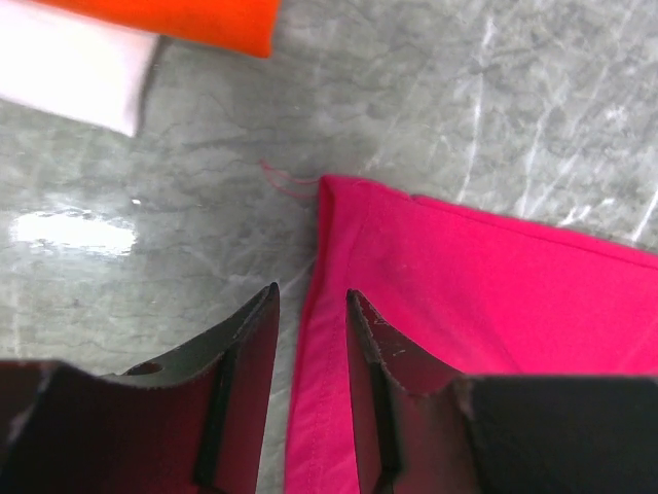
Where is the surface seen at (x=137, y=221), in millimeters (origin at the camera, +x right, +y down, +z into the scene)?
(-68, -10, 142)

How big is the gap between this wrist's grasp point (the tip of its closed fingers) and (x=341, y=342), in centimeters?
4.4

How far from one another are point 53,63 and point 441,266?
0.519ft

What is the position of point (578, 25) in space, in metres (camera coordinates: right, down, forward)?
(0.103, -0.092, 0.164)

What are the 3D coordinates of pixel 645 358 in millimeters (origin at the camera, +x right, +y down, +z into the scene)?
(206, 71, 258)

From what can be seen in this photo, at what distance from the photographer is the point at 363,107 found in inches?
5.93

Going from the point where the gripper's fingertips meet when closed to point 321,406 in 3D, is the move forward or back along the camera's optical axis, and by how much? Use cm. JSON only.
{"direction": "forward", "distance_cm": 4.6}

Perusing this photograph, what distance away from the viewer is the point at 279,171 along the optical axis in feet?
0.493

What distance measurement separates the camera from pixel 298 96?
142 millimetres

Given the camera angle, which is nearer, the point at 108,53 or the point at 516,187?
the point at 108,53

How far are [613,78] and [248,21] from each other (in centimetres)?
16.6

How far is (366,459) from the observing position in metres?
0.082

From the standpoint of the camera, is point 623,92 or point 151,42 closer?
point 151,42

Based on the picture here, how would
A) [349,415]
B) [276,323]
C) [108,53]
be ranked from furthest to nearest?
[349,415], [276,323], [108,53]

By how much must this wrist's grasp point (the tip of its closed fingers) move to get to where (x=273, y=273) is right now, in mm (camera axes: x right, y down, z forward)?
(-16, -8, 16)

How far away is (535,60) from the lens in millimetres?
164

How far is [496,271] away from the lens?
0.642ft

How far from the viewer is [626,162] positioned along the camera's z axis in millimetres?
199

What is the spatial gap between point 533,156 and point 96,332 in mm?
198

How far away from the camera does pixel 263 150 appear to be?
14.6 centimetres

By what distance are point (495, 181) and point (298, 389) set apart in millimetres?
131

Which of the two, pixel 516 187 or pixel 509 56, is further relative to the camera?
pixel 516 187

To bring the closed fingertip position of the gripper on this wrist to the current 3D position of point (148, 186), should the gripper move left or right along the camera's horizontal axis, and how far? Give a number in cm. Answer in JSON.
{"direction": "left", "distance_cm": 5.6}

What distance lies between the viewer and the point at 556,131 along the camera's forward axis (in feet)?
0.589

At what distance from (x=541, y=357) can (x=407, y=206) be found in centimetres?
13.5

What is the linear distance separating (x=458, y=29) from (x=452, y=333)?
13.5 cm

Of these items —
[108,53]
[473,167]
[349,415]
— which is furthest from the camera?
[349,415]
